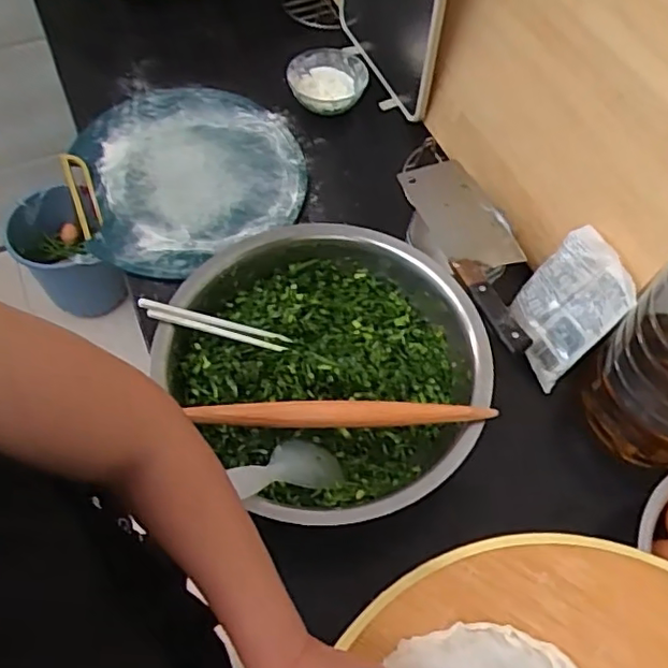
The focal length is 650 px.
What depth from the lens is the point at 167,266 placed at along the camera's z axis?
832mm

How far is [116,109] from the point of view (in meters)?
0.95

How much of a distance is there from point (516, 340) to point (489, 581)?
25.0cm

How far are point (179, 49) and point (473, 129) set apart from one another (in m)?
0.56

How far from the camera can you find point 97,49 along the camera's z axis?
116.7 centimetres

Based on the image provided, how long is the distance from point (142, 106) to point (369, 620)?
0.78 metres

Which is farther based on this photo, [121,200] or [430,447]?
[121,200]

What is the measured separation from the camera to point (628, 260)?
2.315 feet

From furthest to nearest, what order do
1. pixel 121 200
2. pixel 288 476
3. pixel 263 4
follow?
pixel 263 4 → pixel 121 200 → pixel 288 476

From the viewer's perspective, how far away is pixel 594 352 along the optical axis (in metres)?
0.72

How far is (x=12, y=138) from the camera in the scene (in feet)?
4.37

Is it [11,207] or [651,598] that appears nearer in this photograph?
[651,598]

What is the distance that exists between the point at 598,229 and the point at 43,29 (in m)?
1.02

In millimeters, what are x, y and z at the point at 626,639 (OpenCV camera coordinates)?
(239, 249, 530)

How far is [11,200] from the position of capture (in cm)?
143.4

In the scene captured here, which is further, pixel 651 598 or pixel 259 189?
pixel 259 189

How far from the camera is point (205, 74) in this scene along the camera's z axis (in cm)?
116.3

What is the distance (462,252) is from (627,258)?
177 millimetres

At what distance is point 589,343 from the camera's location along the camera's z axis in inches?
28.09

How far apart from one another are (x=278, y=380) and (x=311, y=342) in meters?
0.06

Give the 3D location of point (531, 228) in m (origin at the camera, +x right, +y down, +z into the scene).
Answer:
(0.261, -0.140, 0.860)

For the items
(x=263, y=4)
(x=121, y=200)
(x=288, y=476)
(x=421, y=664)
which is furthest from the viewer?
(x=263, y=4)

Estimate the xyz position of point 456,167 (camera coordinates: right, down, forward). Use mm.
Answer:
(156, -212, 825)
